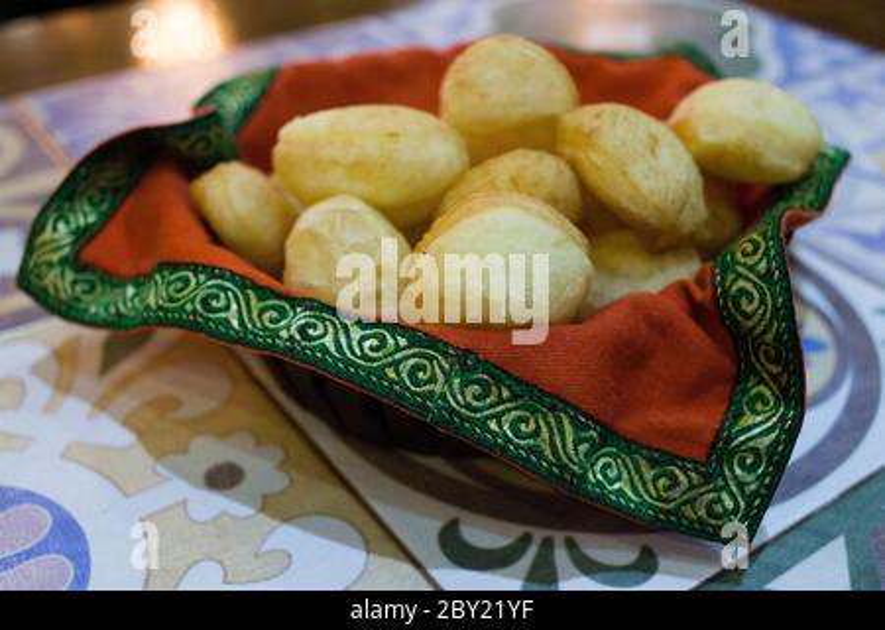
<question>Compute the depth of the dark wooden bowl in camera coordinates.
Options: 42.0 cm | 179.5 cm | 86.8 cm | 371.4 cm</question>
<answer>42.0 cm</answer>
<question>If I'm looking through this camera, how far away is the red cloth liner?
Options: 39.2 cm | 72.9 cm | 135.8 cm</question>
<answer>39.2 cm</answer>
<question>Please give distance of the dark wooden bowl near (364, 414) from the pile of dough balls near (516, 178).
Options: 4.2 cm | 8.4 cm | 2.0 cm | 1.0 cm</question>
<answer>8.4 cm</answer>
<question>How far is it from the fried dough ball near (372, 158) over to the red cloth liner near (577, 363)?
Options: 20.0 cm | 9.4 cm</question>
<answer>9.4 cm</answer>
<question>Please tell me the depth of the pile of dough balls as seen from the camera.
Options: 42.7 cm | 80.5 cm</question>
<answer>42.7 cm</answer>
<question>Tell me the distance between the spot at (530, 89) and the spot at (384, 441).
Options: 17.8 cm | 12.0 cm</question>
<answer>12.0 cm</answer>
